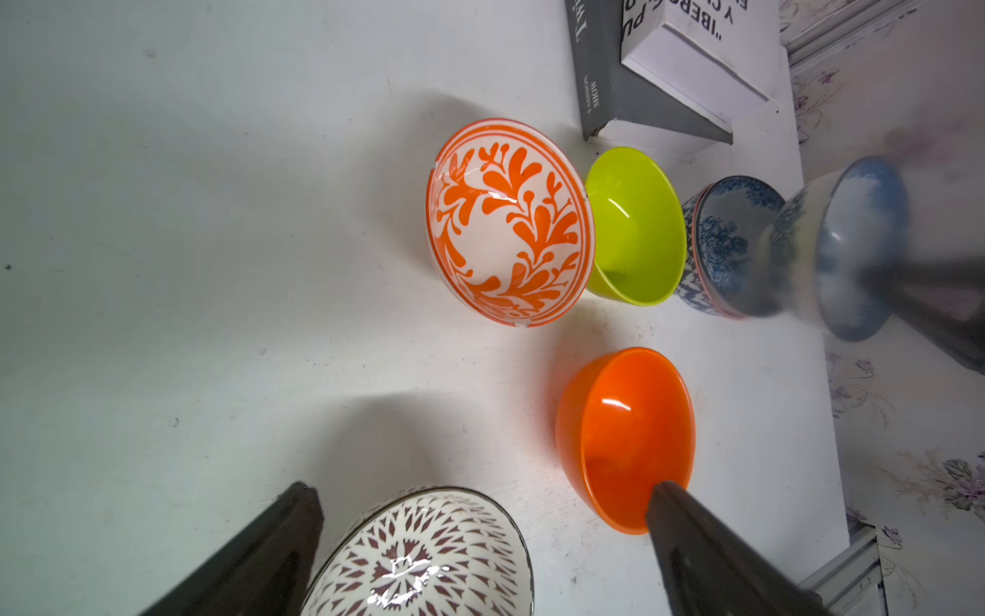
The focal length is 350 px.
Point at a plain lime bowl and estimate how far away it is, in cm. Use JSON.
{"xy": [641, 236], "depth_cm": 29.8}
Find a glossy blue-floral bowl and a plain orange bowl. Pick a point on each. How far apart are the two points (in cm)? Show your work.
Glossy blue-floral bowl: at (843, 223), depth ≈ 26.5 cm
Plain orange bowl: at (624, 426), depth ≈ 27.4 cm
Offset across the image ≈ 22.3 cm
Depth offset = 27.4 − 26.5 = 0.9 cm
Distance = √(offset across the image² + depth offset²) = √(22.3² + 0.9²) = 22.3 cm
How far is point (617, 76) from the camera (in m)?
0.29
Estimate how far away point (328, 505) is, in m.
0.19
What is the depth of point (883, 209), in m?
0.25
